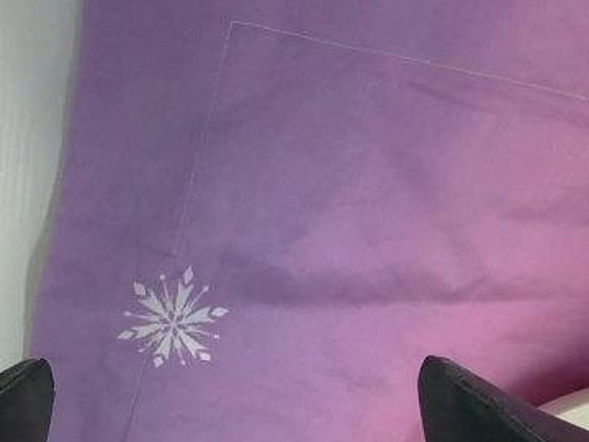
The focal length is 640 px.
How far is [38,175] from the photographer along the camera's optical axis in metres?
0.230

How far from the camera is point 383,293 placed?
0.841 feet

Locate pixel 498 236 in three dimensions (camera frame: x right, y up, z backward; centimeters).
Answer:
(7.7, -0.7, -25.3)

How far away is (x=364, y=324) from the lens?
26.0 centimetres

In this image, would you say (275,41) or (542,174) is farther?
(542,174)

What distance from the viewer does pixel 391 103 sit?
0.762ft

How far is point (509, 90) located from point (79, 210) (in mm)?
159

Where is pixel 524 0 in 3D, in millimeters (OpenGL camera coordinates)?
(74, 71, -225)

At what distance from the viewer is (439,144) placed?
239mm

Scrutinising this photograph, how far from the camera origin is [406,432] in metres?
0.283

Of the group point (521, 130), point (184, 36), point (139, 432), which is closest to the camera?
point (184, 36)

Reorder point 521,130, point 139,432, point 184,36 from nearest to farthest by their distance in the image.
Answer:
point 184,36 < point 521,130 < point 139,432

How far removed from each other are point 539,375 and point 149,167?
184 mm

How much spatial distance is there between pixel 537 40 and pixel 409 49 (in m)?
0.043

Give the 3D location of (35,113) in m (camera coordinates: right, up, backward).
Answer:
(-0.092, 0.038, -0.222)

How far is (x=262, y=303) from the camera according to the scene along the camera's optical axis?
0.821 feet

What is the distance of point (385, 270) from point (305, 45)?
0.090 metres

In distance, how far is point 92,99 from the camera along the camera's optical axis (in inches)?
8.66

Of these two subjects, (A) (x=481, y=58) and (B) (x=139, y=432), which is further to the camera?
(B) (x=139, y=432)

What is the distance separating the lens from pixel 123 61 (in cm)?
21.7

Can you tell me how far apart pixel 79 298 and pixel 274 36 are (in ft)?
0.391

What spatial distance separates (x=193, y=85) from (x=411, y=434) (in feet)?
0.580
